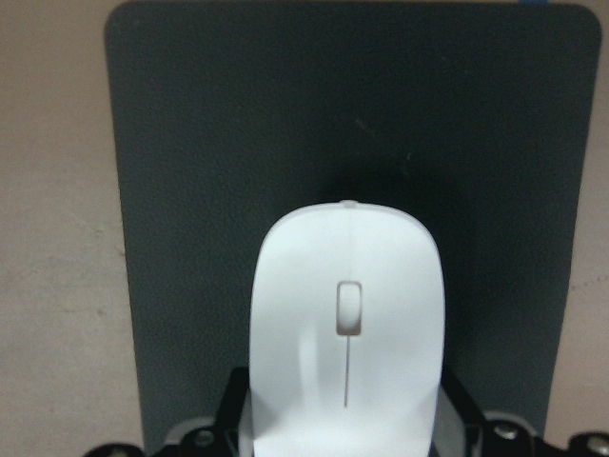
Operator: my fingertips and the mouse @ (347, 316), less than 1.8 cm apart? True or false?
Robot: false
